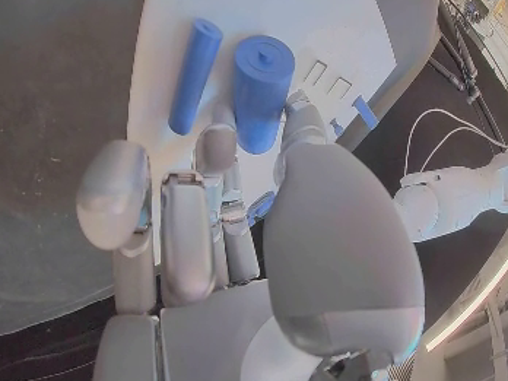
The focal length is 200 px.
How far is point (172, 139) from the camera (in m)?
0.13
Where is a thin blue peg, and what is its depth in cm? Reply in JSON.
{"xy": [194, 76], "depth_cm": 8.5}
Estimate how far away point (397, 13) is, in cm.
18.2
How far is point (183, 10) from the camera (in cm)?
7.2
